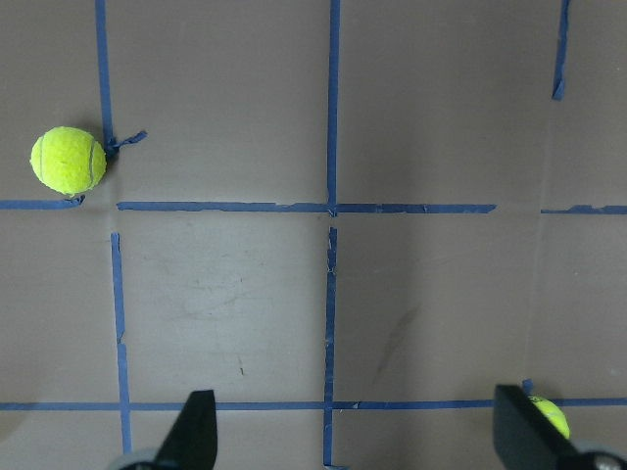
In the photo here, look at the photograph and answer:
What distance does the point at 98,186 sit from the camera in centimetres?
49.1

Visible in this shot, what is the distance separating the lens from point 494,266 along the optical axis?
1.718 feet

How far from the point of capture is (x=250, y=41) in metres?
0.471

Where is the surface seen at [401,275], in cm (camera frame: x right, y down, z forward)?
(9.7, 4.5, 52.1)

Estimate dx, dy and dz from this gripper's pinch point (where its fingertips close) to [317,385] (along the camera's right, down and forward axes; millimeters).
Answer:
(-10, 119, 380)

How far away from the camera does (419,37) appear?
47.7 cm

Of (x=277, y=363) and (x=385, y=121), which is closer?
(x=385, y=121)

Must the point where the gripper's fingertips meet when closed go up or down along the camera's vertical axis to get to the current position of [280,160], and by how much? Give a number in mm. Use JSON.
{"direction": "up", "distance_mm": 141}

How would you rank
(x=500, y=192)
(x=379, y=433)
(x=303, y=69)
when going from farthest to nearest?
(x=379, y=433)
(x=500, y=192)
(x=303, y=69)

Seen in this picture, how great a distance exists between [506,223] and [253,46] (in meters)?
0.338

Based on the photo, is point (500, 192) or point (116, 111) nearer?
point (116, 111)

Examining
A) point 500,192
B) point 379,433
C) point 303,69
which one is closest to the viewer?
point 303,69

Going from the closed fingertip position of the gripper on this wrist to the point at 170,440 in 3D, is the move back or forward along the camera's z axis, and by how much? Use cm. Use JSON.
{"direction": "back", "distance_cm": 4.4}

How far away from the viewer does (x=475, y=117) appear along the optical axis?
494 mm

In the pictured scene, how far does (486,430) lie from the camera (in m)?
0.559

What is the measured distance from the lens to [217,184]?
0.495 meters

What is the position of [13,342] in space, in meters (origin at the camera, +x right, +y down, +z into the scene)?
(-0.346, 0.121, 0.517)

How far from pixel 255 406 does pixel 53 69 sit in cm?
43.2

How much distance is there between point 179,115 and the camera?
1.579 feet

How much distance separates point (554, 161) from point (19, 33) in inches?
22.99

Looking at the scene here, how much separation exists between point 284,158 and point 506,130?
24.5 cm

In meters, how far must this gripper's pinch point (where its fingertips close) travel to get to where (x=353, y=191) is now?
0.360

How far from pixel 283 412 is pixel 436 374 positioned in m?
0.189

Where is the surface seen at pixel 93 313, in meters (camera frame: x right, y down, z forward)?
(-0.252, 0.087, 0.515)

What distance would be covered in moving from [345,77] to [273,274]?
0.228m

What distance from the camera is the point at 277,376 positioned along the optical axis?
0.536 metres

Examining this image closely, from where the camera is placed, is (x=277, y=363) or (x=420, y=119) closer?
(x=420, y=119)
